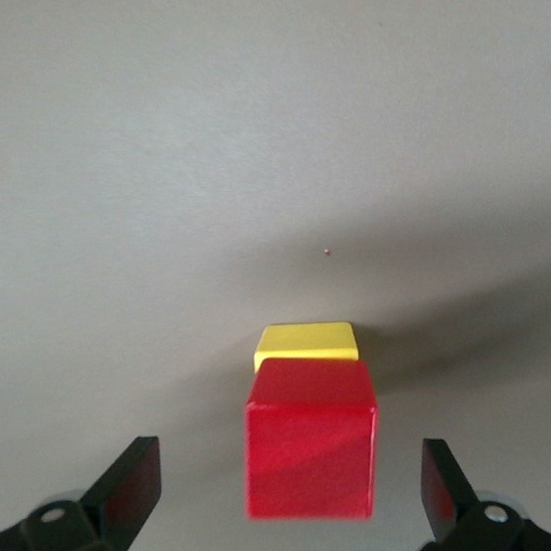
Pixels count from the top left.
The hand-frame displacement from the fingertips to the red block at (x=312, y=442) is 0.7 cm to the right, 0.2 cm up and 0.2 cm forward.
